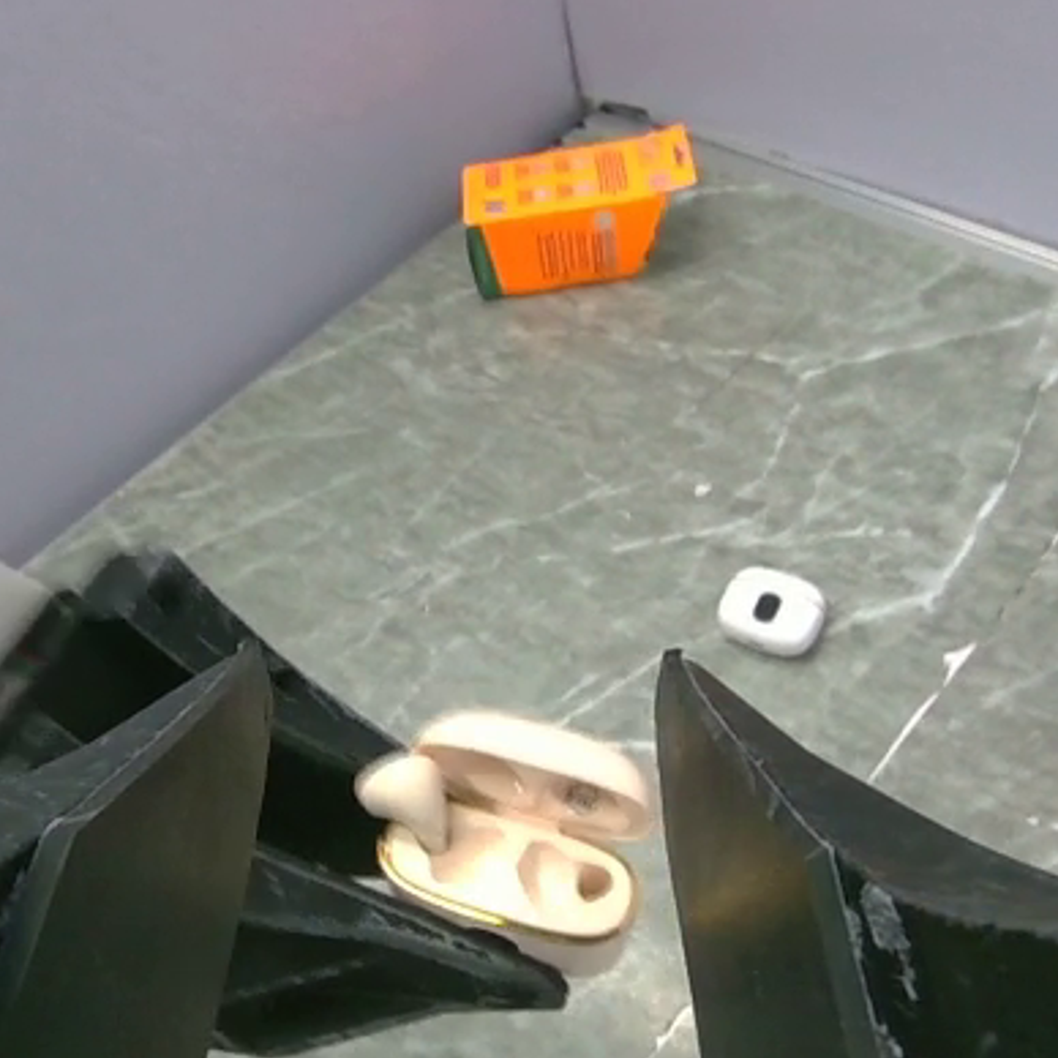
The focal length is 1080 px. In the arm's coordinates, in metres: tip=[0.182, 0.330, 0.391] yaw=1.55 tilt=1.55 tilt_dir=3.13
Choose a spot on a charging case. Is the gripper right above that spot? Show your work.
Charging case: pixel (538, 794)
Spot straight below the gripper: (562, 906)
Gap right in the image: about -0.003 m
Gap up in the image: about 0.022 m
Image right, in the arm's axes = (cos(yaw), sin(yaw)) = (cos(1.55), sin(1.55)) = (0.021, 1.000)
Image up, in the arm's axes = (-sin(yaw), cos(yaw)) = (-1.000, 0.021)
Move = gap right * image right + gap up * image up = -0.003 * (0.021, 1.000) + 0.022 * (-1.000, 0.021) = (-0.022, -0.003) m
Target = tip + move = (0.182, 0.330) + (-0.022, -0.003) = (0.160, 0.327) m
Length of the move = sqrt((-0.022)^2 + (-0.003)^2) = 0.022 m
Lined up (within 0.02 m)? 0.022 >= 0.02, so no
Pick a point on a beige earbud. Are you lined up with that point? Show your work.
Beige earbud: pixel (399, 789)
Spot straight below the gripper: (562, 906)
Gap right in the image: about -0.031 m
Gap up in the image: about 0.021 m
Image right, in the arm's axes = (cos(yaw), sin(yaw)) = (cos(1.55), sin(1.55)) = (0.021, 1.000)
Image up, in the arm's axes = (-sin(yaw), cos(yaw)) = (-1.000, 0.021)
Move = gap right * image right + gap up * image up = -0.031 * (0.021, 1.000) + 0.021 * (-1.000, 0.021) = (-0.022, -0.031) m
Target = tip + move = (0.182, 0.330) + (-0.022, -0.031) = (0.160, 0.299) m
Length of the move = sqrt((-0.022)^2 + (-0.031)^2) = 0.038 m
Lined up (within 0.02 m)? 0.038 >= 0.02, so no
